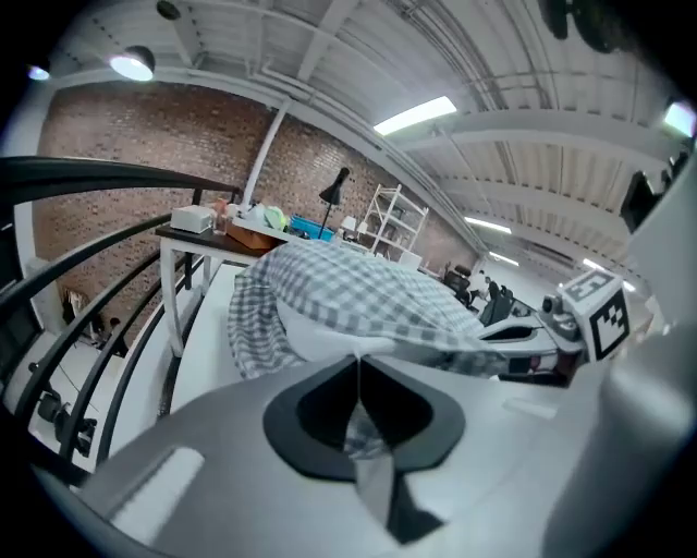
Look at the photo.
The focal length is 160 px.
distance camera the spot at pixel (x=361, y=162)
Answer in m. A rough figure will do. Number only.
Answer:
2.75
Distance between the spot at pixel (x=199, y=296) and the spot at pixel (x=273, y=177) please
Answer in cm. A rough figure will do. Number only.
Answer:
208
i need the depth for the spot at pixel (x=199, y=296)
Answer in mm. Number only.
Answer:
1098
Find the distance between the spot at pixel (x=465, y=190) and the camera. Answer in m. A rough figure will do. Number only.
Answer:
2.86
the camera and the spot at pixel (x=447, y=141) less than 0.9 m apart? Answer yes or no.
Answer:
No
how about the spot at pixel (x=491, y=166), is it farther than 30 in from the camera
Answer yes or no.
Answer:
Yes
